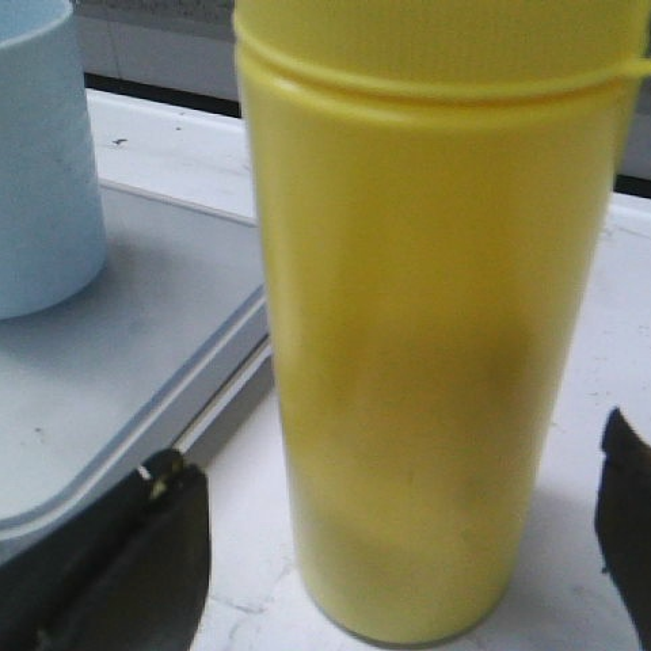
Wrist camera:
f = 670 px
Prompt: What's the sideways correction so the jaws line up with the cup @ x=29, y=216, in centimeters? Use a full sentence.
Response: The lateral move that lines the hand up with the cup @ x=29, y=216 is 10.1 cm to the left.

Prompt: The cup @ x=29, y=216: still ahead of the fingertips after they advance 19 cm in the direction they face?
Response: No.

